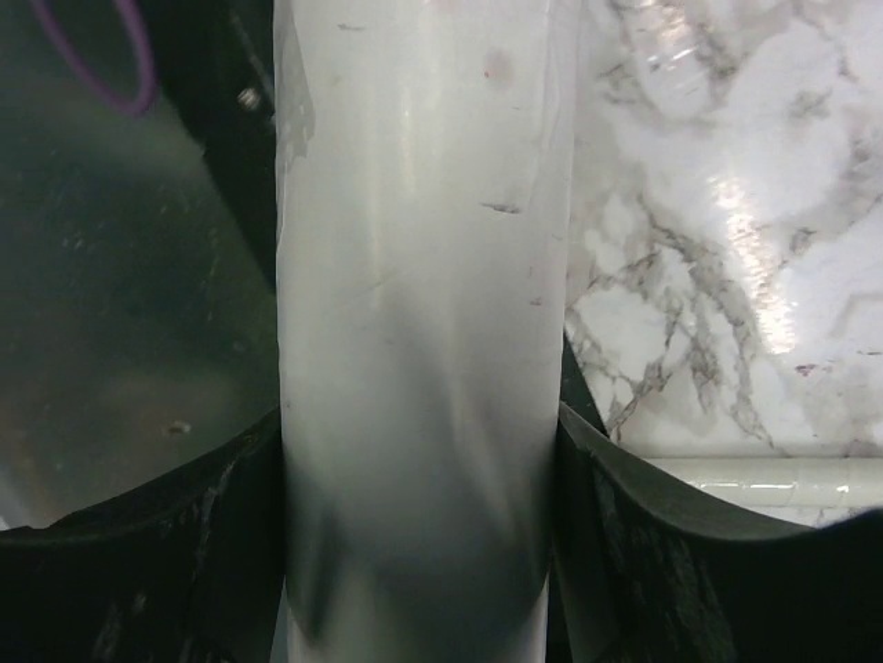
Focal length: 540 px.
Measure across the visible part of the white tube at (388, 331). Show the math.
Actual span: about 5.4 cm
Edges: (280, 331), (560, 331)
Apparent span = 560 - 280 = 280 px
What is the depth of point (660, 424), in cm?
31.2
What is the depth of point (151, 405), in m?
0.402
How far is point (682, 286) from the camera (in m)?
0.283
